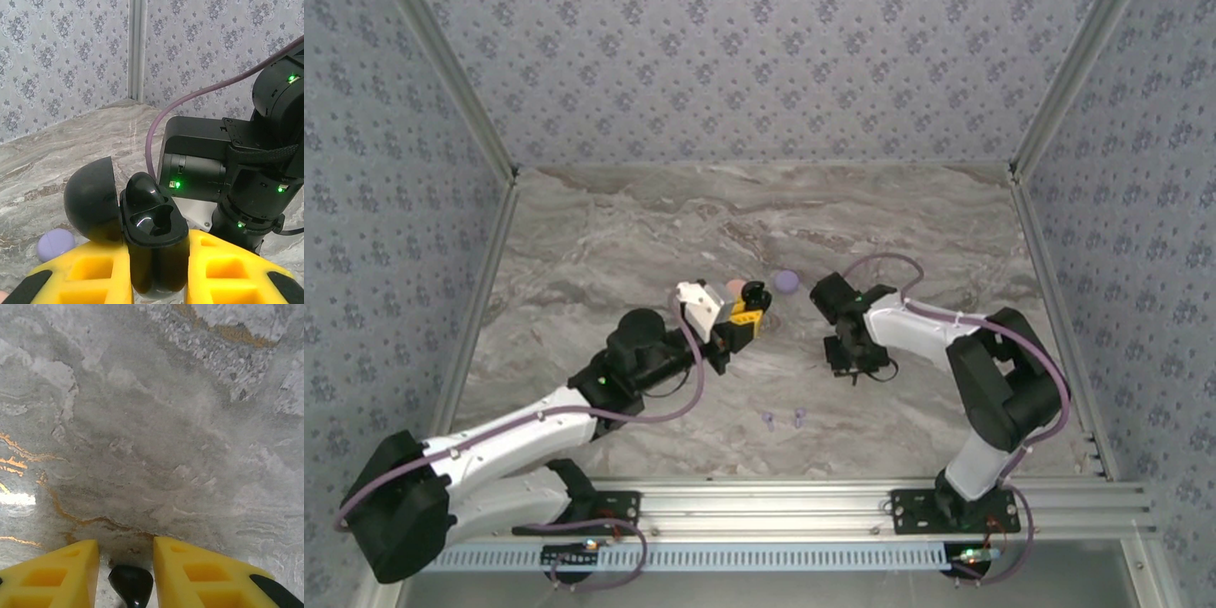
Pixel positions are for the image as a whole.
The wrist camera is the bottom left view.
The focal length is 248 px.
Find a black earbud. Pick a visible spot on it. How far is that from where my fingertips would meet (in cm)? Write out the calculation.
Where the fingertips would meet: pixel (125, 549), depth ≈ 9.3 cm
Black earbud: pixel (132, 585), depth ≈ 8.8 cm
Forward = object depth - fingertip depth = 8.8 - 9.3 = -0.5 cm
Right of the fingertips ≈ 0.3 cm
Down from the fingertips ≈ 1.1 cm
Distance = √(forward² + right² + down²) = √((-0.5)² + 0.3² + 1.1²) = 1.2 cm
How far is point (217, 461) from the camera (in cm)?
8.4
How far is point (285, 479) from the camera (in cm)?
8.8
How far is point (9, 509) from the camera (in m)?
0.085
